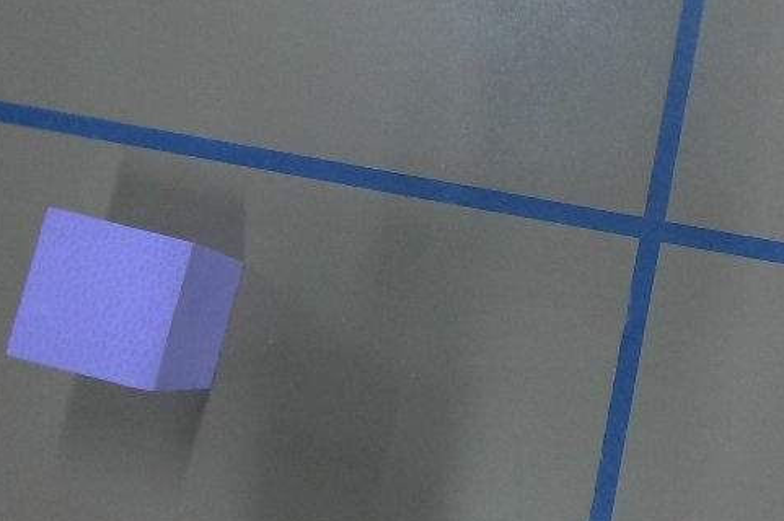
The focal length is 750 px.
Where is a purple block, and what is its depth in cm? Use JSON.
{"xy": [124, 306], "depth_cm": 29.1}
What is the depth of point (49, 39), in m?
0.359
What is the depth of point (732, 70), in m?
0.355
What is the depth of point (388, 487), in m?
0.345
